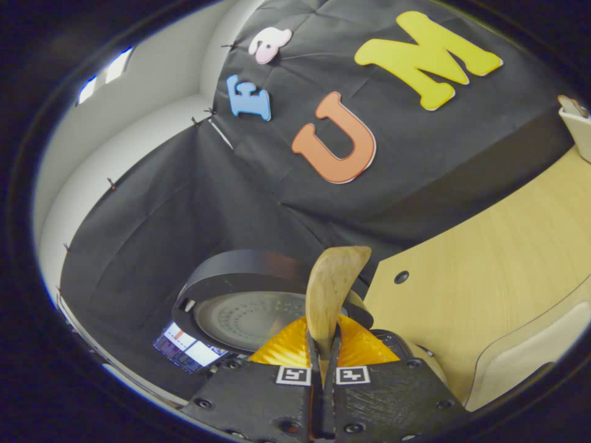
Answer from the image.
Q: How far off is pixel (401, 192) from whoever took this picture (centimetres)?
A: 58.6 centimetres
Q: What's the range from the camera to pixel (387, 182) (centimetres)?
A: 60.0 centimetres
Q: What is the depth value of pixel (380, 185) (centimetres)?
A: 62.5 centimetres
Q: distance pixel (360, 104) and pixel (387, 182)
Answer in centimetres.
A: 30.0 centimetres
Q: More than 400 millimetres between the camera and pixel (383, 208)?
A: yes
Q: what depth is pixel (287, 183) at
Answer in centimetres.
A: 89.5 centimetres
